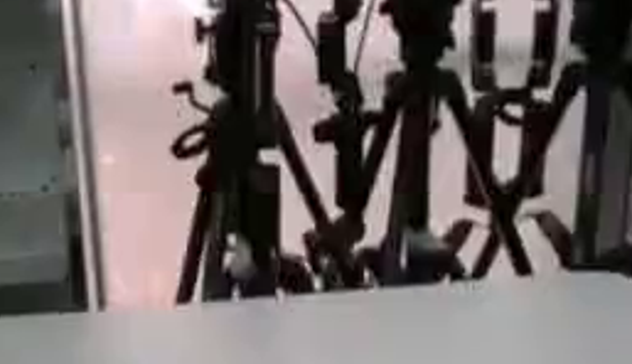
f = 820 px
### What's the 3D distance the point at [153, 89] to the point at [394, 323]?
~0.89 m

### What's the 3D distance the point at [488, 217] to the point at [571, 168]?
~0.23 m

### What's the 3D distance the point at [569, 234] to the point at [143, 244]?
~0.70 m

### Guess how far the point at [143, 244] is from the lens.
~1.38 m

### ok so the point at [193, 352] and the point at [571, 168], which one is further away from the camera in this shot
the point at [571, 168]

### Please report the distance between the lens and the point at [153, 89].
~1.35 m

